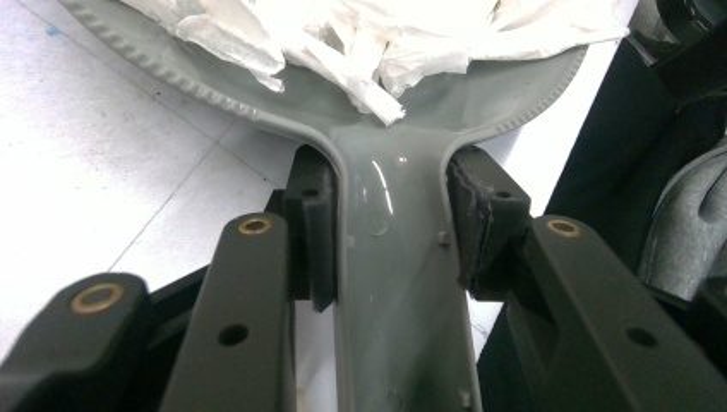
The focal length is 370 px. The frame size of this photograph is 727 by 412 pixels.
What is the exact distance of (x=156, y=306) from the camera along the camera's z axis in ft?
0.22

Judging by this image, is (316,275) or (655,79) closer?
(316,275)

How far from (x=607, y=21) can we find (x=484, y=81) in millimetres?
41

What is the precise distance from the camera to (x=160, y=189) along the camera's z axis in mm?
101

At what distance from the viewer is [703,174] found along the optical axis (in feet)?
0.78

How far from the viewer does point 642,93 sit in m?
0.29

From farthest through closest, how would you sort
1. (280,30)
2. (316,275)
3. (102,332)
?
(280,30), (316,275), (102,332)

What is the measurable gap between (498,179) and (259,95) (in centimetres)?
6.8

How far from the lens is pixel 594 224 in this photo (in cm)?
23.9

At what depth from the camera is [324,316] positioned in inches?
4.17

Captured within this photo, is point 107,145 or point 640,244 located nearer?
point 107,145

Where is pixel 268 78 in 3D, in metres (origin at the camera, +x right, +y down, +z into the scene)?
(-0.026, -0.036, 0.103)

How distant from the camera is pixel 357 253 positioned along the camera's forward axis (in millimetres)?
86

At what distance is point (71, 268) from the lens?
92mm

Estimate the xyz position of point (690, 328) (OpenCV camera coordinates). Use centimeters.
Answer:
(5.7, 2.2, 6.5)

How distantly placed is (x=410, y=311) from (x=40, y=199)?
0.10 metres

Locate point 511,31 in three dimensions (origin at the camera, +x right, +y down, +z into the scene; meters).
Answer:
(0.049, -0.058, 0.122)

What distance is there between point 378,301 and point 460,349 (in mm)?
20

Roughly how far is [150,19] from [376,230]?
0.08 metres

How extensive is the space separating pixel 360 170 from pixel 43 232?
0.08 metres

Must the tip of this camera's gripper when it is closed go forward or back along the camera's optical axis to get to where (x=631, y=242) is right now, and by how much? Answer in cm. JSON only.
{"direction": "forward", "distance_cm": 12.1}

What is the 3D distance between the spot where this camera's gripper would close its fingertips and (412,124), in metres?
0.02

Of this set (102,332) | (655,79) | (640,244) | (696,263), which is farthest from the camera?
(655,79)

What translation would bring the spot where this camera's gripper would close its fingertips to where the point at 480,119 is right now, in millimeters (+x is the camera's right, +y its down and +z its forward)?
(30, -21, 1)

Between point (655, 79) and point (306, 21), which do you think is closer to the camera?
point (306, 21)

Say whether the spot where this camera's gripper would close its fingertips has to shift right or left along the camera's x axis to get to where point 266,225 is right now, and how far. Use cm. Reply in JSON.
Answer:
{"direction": "left", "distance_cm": 2.5}

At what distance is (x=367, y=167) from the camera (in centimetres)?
9.3
